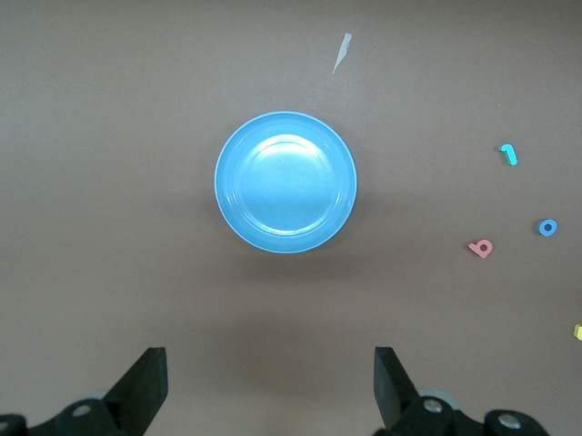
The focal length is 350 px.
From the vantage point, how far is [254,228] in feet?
1.695

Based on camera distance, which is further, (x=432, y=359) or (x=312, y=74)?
(x=432, y=359)

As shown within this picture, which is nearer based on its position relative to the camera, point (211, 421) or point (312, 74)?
point (312, 74)

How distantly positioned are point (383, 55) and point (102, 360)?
0.643 metres

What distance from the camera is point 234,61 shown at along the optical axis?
48.3 cm

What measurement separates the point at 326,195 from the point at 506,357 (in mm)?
393

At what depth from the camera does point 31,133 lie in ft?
1.675

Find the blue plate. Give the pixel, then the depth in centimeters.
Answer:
(286, 182), 51.0 centimeters

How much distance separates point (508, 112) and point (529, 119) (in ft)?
0.103

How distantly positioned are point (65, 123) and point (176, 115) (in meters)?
0.164

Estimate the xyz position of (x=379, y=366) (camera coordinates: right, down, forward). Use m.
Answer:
(0.035, 0.059, 0.142)

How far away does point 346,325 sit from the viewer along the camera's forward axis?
0.556 metres

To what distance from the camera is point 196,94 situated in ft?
1.618

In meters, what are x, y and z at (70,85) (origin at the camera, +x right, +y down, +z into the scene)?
(-0.317, -0.193, 0.495)

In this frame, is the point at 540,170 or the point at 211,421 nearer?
the point at 540,170

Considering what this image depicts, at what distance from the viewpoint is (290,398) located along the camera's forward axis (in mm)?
586

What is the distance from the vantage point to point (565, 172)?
49.9 cm

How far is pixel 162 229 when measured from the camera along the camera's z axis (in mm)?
534
